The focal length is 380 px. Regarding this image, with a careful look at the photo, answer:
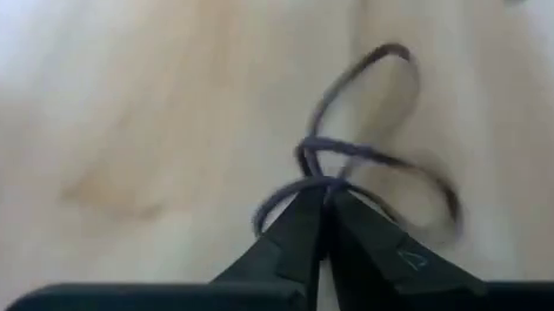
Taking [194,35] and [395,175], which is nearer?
[395,175]

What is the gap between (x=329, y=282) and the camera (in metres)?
0.103

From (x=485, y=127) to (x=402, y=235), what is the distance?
2.61 inches

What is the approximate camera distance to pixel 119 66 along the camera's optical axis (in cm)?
13.6

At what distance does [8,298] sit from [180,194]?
5.2 cm

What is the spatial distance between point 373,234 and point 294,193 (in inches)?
1.61

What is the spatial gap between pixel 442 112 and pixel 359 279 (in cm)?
7.4

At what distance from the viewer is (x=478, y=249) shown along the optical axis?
0.345 feet

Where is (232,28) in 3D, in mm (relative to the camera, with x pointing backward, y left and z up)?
(-141, 17, 48)

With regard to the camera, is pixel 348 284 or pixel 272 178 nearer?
pixel 348 284

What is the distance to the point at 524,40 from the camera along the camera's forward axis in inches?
5.31

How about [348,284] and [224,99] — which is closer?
[348,284]

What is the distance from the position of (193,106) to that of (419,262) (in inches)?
3.50

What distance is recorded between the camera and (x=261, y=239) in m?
0.075

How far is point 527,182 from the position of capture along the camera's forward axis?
113 mm

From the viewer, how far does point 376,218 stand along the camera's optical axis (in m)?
0.084

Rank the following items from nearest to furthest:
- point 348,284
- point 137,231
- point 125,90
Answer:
point 348,284 → point 137,231 → point 125,90

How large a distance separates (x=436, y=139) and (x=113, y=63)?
0.114 metres

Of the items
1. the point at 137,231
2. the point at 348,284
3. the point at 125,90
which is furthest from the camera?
the point at 125,90

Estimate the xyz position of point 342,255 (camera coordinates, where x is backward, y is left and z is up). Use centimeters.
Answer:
(-8.4, -1.5, -2.2)

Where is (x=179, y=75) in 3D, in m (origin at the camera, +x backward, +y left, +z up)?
(-0.133, 0.034, 0.028)

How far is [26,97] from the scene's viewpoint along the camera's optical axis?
0.131m

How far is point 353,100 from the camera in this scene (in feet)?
0.415
